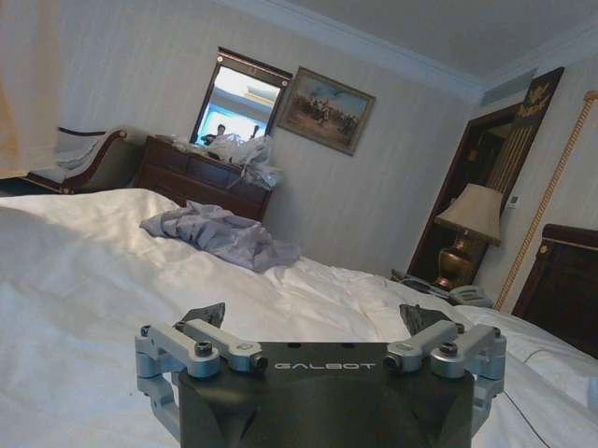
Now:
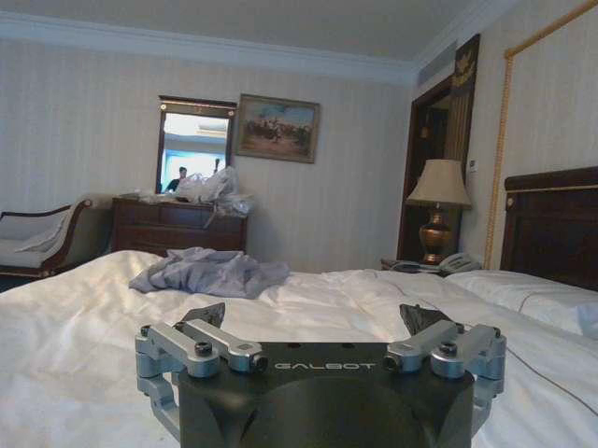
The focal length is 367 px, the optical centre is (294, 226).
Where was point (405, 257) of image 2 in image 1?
[417, 274]
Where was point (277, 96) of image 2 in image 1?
[334, 78]
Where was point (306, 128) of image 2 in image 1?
[354, 118]
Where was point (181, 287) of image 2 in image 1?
[191, 240]
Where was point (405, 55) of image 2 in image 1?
[477, 71]
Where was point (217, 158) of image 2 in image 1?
[257, 125]
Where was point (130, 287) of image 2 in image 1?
[140, 226]
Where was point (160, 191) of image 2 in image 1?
[194, 142]
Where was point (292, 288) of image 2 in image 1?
[299, 274]
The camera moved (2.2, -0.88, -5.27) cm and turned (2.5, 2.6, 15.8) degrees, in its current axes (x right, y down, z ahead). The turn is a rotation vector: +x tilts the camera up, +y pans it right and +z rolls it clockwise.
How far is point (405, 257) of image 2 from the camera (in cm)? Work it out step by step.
In image 1: (417, 274)
Lens distortion: small
Without the rotation = (417, 274) rotated by (-2.5, -2.6, -15.8) degrees = (410, 257)
Parallax in x = 410 − 405 = 5 px, too small to triangulate
Estimated depth ≈ 371.2 cm
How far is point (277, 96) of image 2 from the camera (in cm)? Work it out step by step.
In image 1: (334, 78)
Lens distortion: small
Without the rotation = (334, 78) rotated by (-2.5, -2.6, -15.8) degrees = (278, 93)
Parallax in y = 93 − 96 = -3 px, too small to triangulate
Estimated depth ≈ 368.0 cm
